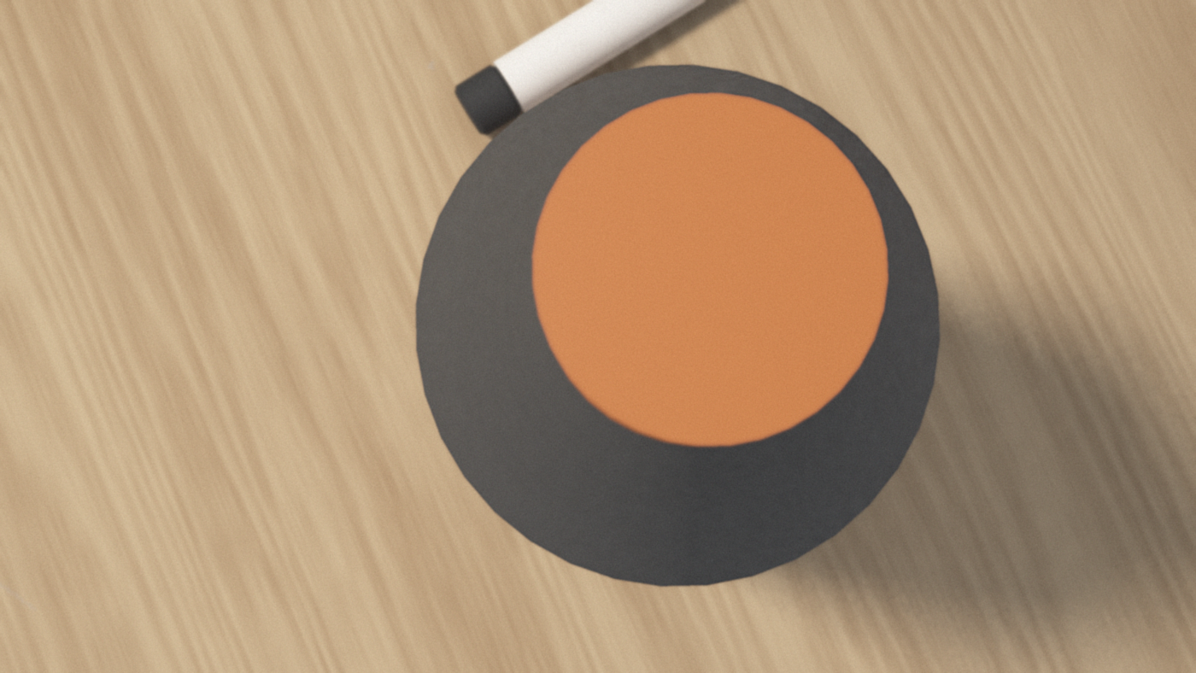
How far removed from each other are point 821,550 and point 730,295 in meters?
0.17

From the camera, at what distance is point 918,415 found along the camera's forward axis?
166 millimetres

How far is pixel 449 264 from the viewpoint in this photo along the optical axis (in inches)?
6.36

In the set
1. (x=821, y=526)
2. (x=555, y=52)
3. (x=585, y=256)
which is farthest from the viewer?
(x=555, y=52)

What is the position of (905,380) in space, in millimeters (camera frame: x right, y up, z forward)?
(35, -5, 159)

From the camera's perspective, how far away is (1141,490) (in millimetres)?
283

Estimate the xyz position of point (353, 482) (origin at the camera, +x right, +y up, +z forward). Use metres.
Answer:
(-0.050, -0.030, 0.284)

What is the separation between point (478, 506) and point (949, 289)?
106 millimetres

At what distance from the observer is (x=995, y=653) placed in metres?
0.28

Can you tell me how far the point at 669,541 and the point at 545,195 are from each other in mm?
41

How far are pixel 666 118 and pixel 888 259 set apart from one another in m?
0.04

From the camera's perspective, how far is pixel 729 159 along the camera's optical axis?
0.12m

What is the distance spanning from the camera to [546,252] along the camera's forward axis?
0.12 metres

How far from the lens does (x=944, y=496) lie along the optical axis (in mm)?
283

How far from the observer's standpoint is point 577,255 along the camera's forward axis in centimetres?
11.8

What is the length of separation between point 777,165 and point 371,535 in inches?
7.25

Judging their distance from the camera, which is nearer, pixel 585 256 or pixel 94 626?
pixel 585 256

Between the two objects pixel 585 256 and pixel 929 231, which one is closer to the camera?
pixel 585 256

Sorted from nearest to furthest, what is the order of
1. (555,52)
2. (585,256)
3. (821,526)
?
(585,256)
(821,526)
(555,52)

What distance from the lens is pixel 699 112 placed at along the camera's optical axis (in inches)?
4.68

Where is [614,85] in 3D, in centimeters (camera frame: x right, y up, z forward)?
(0.2, 3.0, 16.5)

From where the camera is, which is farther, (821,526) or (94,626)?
(94,626)

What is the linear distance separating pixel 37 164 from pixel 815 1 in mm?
165
